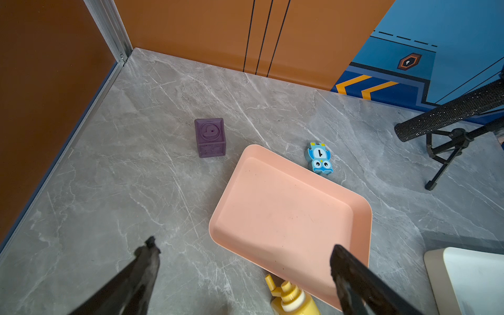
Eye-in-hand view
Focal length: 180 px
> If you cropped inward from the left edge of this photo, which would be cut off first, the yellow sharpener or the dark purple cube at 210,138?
The dark purple cube
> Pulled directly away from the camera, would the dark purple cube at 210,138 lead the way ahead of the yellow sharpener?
Yes
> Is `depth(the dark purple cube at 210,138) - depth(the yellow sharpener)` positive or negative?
Positive
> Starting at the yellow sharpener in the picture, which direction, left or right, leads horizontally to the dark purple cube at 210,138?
Left
